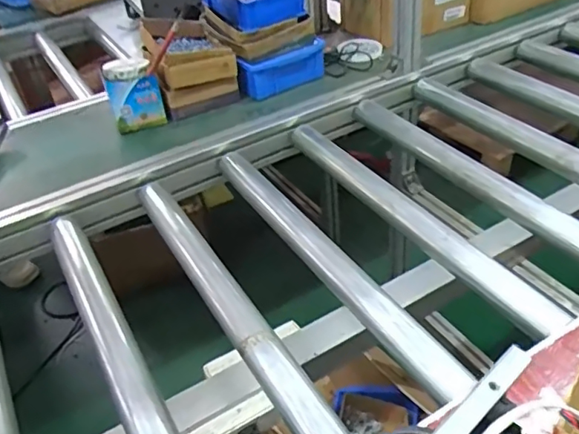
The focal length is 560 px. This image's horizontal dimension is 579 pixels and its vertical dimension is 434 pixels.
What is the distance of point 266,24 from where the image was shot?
1.056 meters

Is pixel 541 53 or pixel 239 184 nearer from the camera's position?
pixel 239 184

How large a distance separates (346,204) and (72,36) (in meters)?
1.008

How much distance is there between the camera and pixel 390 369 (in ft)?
3.795

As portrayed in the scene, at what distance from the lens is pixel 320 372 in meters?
0.908

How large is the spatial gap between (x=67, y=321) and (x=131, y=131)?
976mm

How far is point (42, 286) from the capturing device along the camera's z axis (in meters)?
1.898

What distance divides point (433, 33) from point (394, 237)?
0.540 metres

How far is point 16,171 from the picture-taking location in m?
1.087

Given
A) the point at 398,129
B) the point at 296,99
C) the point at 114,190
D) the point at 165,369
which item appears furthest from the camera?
the point at 165,369

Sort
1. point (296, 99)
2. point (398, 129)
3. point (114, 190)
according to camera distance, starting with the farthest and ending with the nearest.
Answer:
point (296, 99), point (398, 129), point (114, 190)

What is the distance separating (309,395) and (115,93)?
0.650m

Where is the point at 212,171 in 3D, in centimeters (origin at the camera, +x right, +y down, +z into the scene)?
(-14.0, -8.4, 101.8)

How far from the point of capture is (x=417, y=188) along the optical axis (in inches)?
51.74

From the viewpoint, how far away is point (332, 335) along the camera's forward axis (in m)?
0.895

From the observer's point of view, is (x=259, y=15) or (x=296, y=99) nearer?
(x=259, y=15)

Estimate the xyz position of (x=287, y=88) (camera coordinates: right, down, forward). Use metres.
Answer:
(-0.004, -0.261, 1.133)

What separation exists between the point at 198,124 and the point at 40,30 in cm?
73.8

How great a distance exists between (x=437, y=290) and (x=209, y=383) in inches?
16.11

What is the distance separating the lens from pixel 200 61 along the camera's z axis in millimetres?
1046

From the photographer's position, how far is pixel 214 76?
3.544 ft

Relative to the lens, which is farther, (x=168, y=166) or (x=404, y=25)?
(x=404, y=25)

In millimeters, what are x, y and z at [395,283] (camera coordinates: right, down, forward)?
(183, 114, 962)
